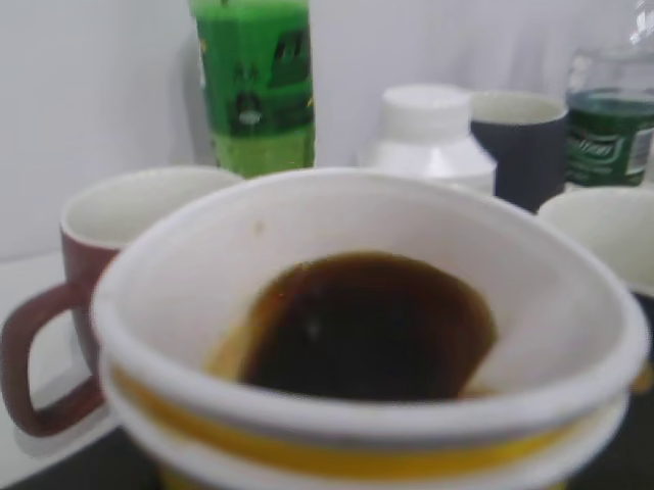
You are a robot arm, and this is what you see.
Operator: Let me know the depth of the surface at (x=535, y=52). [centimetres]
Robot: 41.6 cm.
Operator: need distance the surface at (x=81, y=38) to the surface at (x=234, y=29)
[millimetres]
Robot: 119 mm.
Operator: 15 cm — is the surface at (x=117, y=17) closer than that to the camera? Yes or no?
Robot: No.
